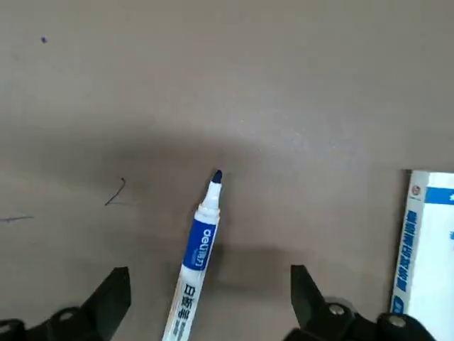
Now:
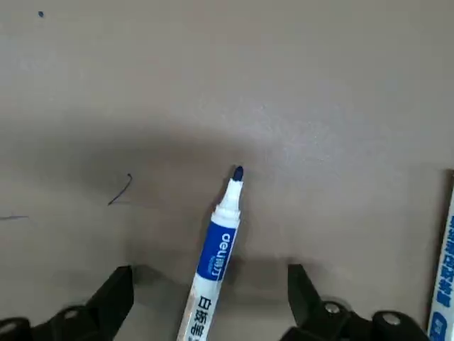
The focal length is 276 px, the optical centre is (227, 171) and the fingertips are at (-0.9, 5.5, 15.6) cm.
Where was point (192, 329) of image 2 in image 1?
[179, 313]
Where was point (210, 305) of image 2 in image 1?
[194, 292]
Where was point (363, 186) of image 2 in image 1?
[330, 184]
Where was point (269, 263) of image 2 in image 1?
[251, 252]
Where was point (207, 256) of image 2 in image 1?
[191, 249]
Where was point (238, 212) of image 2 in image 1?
[218, 210]
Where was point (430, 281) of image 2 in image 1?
[392, 269]
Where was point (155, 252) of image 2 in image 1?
[146, 246]
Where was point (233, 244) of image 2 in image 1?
[214, 238]
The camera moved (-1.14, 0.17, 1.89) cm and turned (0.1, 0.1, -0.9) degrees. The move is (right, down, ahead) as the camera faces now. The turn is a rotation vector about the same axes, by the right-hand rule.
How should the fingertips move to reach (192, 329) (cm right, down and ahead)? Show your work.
Same point in image 1: (179, 313)
Lens distortion: small
Without the rotation = (179, 313) rotated by (-0.1, -0.1, 0.9) degrees = (176, 313)
Shift in x = 176 - 192 = -16 px
Pixels from centre = 176 - 227 = -51 px
Depth = (focal length · move right - pixels from centre · move ahead) / shift = (276 · (-1.14) - (-51) · 1.89) / (-16) = (-314.64 - (-96.39)) / (-16) = -218.25 / (-16) = 13.6 cm
Right of the camera = (x - centre x) · depth / focal length = (192 - 227) · 13.6 / 276 = -1.7 cm
Down from the camera = (y - centre y) · depth / focal length = (329 - 171) · 13.6 / 276 = 7.8 cm
Offset = (right, down, depth) - fingertips = (-1.7, 7.8, 13.6) - (-0.9, 5.5, 15.6) = (-0.8, 2.3, -2.0) cm
Would the fingertips close on that exact spot? no
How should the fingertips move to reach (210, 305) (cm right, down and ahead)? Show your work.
Same point in image 1: (194, 292)
Lens distortion: small
Without the rotation = (194, 292) rotated by (-0.1, -0.1, 0.9) degrees = (192, 292)
Shift in x = 192 - 210 = -18 px
Pixels from centre = 192 - 227 = -35 px
Depth = (focal length · move right - pixels from centre · move ahead) / shift = (276 · (-1.14) - (-35) · 1.89) / (-18) = (-314.64 - (-66.15)) / (-18) = -248.49 / (-18) = 13.8 cm
Right of the camera = (x - centre x) · depth / focal length = (210 - 227) · 13.8 / 276 = -0.9 cm
Down from the camera = (y - centre y) · depth / focal length = (305 - 171) · 13.8 / 276 = 6.7 cm
Offset = (right, down, depth) - fingertips = (-0.9, 6.7, 13.8) - (-0.9, 5.5, 15.6) = (0.0, 1.2, -1.8) cm
Would the fingertips close on that exact spot? maybe
